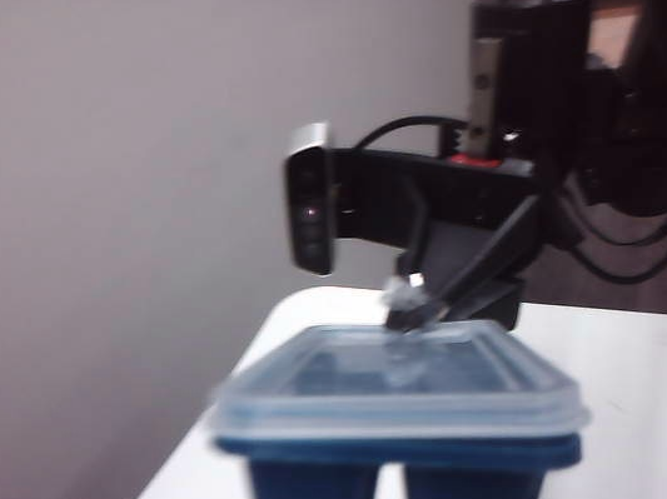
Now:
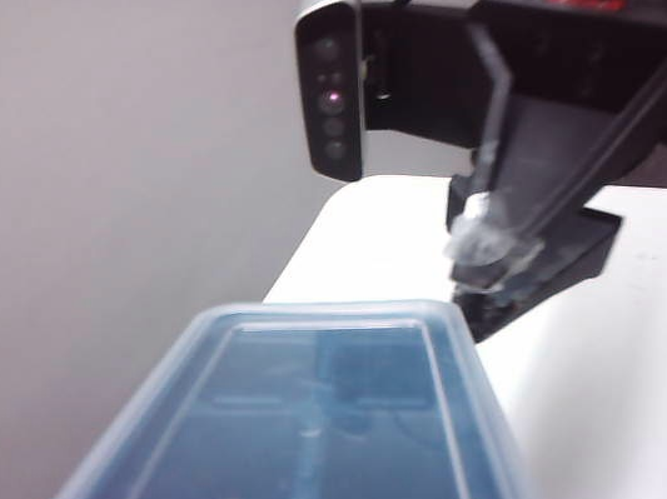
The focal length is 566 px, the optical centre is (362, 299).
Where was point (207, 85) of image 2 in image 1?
[160, 199]
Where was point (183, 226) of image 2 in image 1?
[125, 329]
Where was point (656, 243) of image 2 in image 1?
[565, 349]
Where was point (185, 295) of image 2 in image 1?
[120, 398]
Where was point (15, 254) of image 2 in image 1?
out of view
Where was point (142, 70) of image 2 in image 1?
[101, 183]
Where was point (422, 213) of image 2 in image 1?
[365, 319]
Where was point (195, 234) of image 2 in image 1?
[136, 336]
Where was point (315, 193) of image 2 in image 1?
[254, 299]
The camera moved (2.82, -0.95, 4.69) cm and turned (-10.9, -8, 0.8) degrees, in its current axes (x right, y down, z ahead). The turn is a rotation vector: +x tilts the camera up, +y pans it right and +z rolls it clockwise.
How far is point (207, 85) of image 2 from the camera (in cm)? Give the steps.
In image 1: (160, 199)
Lens distortion: small
Without the rotation = (160, 199) rotated by (10.9, 8, -0.8) degrees = (235, 91)
Disparity in x = 235 − 207 = 28 px
Pixels from centre = 235 − 362 = -127 px
Depth = (focal length × move right − pixels from centre × move ahead) / disparity = (566 × 2.82 − (-127) × 4.69) / 28 = (1596.12 − (-595.63)) / 28 = 2191.75 / 28 = 78.3 cm
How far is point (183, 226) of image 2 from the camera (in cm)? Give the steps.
In image 1: (125, 329)
Lens distortion: small
Without the rotation = (125, 329) rotated by (10.9, 8, -0.8) degrees = (212, 224)
Disparity in x = 212 − 183 = 29 px
Pixels from centre = 212 − 362 = -150 px
Depth = (focal length × move right − pixels from centre × move ahead) / disparity = (566 × 2.82 − (-150) × 4.69) / 29 = (1596.12 − (-703.5)) / 29 = 2299.62 / 29 = 79.3 cm
